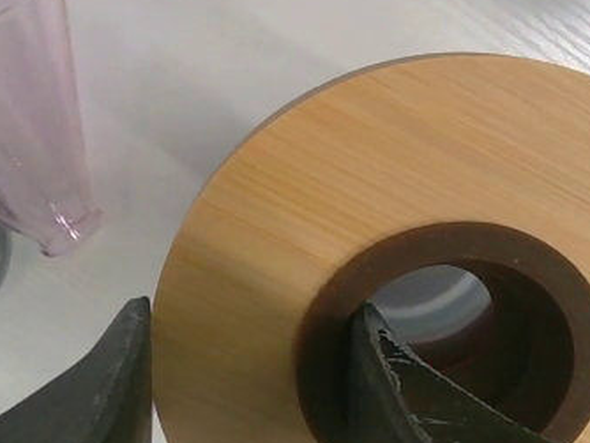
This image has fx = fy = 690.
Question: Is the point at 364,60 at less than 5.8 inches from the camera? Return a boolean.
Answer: False

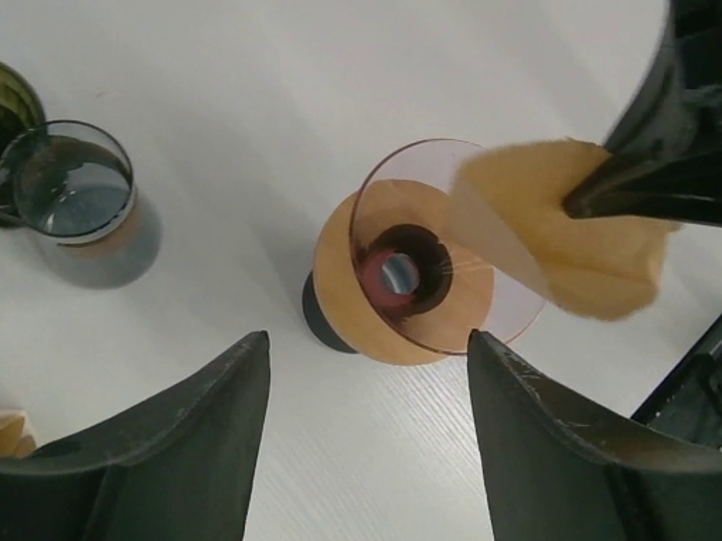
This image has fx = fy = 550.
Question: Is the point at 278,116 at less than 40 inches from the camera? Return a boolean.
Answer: True

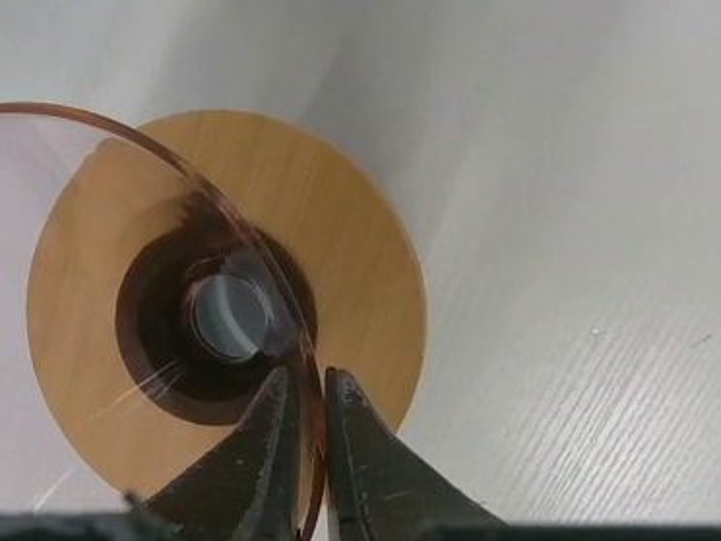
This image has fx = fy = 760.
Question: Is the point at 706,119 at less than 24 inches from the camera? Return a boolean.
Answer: True

